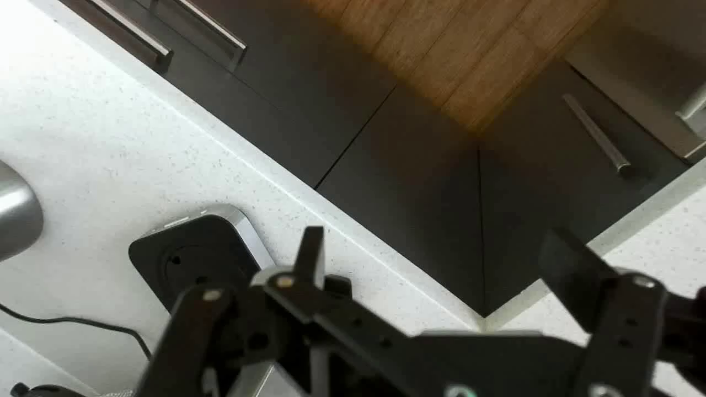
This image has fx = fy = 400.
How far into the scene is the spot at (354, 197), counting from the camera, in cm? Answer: 55.9
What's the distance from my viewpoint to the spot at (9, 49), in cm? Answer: 45.7
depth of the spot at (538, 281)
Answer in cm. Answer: 45.5
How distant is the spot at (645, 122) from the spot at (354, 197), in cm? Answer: 36.5
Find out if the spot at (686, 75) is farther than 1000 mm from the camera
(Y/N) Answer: N
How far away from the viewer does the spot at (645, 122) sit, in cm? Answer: 48.0
